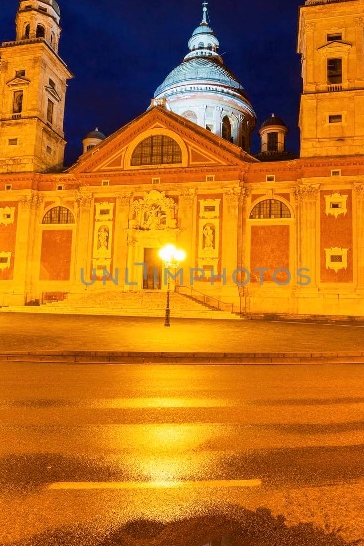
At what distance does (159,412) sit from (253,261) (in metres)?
27.6

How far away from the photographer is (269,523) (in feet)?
10.7

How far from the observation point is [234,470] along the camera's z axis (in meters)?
4.36

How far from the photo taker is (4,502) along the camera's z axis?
11.9ft

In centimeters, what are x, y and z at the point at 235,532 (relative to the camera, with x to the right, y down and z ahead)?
(38, 185, 312)

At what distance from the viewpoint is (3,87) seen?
40.5 m

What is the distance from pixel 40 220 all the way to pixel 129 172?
8893mm

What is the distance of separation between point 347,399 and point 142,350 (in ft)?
22.4

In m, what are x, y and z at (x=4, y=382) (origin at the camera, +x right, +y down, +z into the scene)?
(-3.52, 2.18, 8.82)

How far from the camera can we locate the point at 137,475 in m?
4.21

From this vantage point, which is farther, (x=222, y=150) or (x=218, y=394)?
(x=222, y=150)

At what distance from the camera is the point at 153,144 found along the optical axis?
3619cm

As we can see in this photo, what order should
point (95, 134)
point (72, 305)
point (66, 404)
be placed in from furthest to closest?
point (95, 134) → point (72, 305) → point (66, 404)

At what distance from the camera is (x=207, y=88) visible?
1882 inches

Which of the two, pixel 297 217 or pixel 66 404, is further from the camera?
pixel 297 217

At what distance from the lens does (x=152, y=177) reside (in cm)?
3531

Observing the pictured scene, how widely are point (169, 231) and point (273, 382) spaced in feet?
84.6

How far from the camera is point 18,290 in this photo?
36.4m

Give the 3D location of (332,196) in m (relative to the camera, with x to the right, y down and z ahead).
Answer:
(10.97, -5.56, 31.73)

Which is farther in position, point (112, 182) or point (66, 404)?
point (112, 182)

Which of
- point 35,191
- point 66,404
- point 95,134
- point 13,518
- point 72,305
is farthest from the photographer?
point 95,134

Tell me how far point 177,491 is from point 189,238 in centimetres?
3071

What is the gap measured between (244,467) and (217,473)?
1.07 feet
